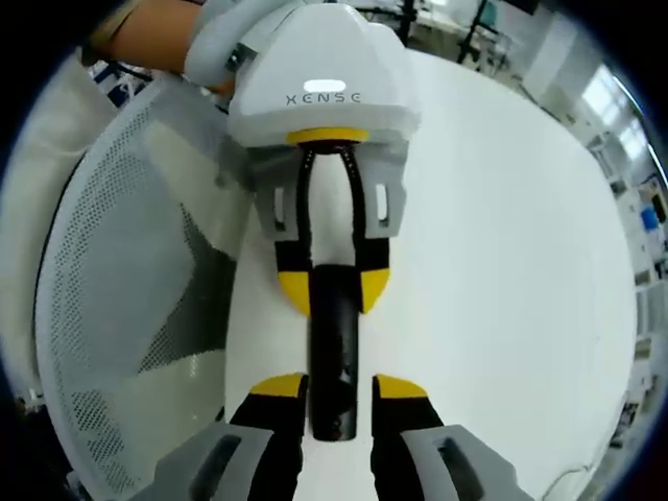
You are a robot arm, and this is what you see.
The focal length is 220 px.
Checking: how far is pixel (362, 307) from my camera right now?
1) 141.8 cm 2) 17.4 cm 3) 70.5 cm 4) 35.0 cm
2
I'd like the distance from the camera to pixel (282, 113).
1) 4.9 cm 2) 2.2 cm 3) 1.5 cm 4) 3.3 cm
1
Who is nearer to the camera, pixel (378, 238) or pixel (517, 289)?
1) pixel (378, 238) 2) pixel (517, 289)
1
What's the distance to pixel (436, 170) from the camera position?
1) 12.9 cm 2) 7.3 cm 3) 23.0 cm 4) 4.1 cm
3
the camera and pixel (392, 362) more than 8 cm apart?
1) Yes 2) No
1
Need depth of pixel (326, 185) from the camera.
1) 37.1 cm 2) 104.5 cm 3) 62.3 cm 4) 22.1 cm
4
